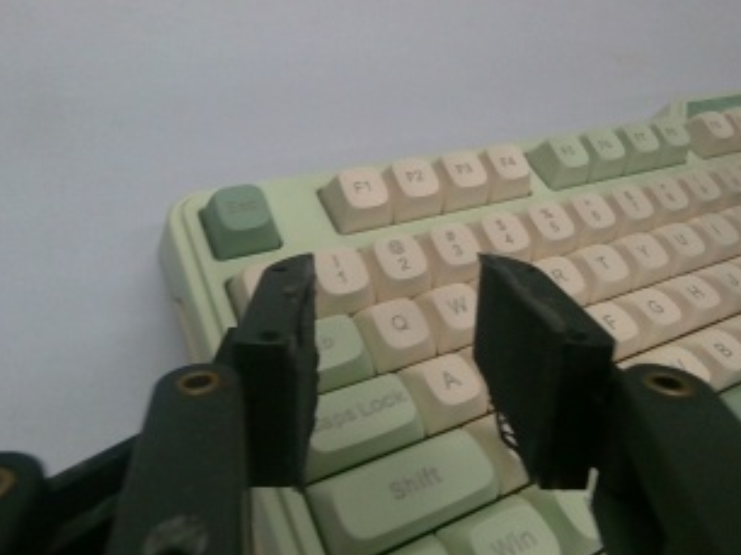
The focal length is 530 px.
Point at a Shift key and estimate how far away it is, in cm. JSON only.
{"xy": [381, 502], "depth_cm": 10.8}
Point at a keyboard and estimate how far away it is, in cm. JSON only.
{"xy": [655, 209], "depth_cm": 18.7}
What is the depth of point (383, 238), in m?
0.150
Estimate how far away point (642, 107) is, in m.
0.309
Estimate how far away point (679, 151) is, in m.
0.210
